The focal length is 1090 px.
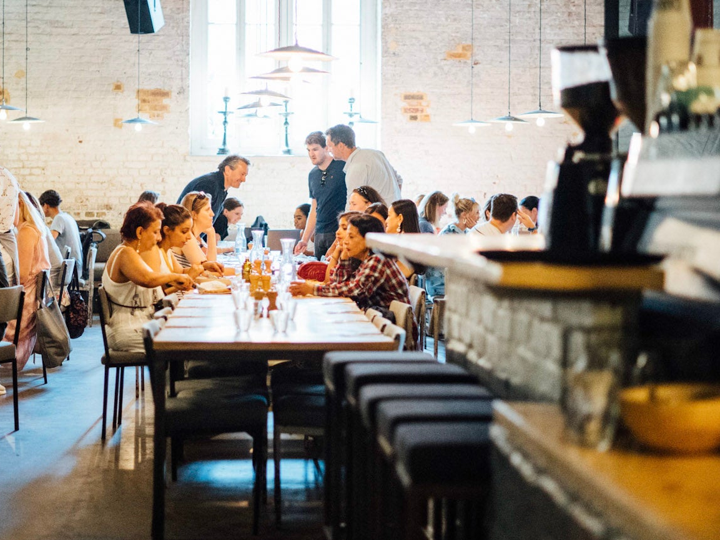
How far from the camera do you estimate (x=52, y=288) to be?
7805 mm

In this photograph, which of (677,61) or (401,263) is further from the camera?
(401,263)

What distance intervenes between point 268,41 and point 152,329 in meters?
9.62

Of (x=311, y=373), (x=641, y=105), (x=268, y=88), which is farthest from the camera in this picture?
(x=268, y=88)

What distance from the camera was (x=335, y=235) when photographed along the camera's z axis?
8094 millimetres

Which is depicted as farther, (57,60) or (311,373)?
(57,60)

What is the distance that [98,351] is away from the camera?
9179mm

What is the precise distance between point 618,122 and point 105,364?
3.64 metres

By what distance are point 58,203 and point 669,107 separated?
854 cm

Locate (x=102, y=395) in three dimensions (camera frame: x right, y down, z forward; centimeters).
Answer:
(-171, 83, 718)

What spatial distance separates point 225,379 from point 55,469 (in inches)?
43.6

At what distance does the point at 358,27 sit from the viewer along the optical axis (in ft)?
44.2

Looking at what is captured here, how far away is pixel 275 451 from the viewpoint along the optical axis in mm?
4328

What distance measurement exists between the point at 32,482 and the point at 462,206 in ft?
16.9

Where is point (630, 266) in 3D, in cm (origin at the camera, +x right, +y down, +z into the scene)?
(46, -1, 189)

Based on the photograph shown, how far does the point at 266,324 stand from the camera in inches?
182

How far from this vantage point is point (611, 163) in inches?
95.4

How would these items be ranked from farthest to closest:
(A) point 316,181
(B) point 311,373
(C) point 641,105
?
(A) point 316,181 → (B) point 311,373 → (C) point 641,105

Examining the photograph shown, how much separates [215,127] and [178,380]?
8132 millimetres

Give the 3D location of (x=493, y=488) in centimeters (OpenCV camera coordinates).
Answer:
(25, 41, 209)

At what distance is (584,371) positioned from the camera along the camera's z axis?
175cm

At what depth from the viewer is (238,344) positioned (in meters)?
4.06

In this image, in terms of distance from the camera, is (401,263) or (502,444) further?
(401,263)
